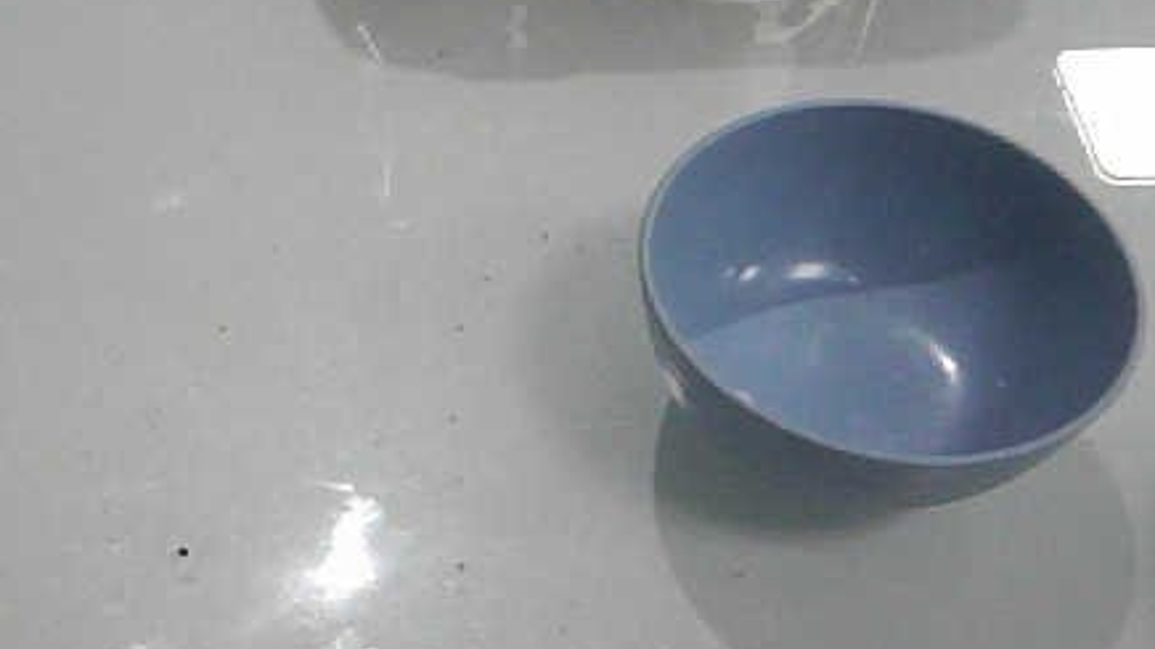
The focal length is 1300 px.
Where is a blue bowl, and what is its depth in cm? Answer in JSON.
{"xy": [894, 305], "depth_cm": 41.6}
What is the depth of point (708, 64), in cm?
49.2
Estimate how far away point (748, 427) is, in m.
0.336
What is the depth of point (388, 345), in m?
0.410
